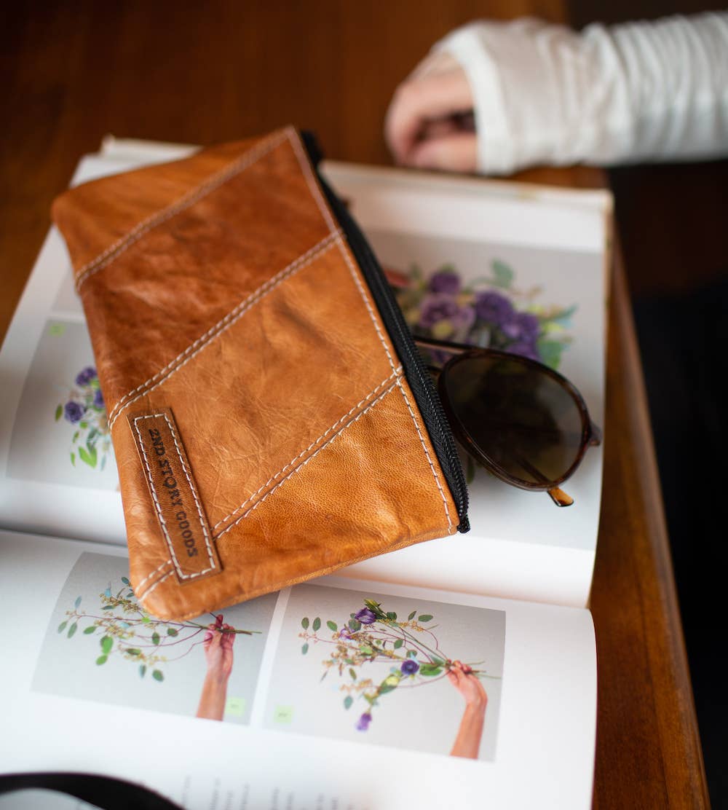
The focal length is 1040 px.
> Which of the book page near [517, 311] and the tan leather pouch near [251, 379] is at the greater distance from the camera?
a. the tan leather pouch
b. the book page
b. the book page
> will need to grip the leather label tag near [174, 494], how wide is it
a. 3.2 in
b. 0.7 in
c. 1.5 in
b. 0.7 in
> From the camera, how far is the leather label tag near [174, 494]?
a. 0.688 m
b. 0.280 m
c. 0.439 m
c. 0.439 m
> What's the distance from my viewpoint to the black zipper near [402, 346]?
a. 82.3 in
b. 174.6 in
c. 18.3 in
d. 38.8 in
c. 18.3 in
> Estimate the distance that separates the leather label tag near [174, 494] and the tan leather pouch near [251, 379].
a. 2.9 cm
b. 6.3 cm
b. 6.3 cm
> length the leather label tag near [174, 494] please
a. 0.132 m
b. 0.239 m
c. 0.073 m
c. 0.073 m
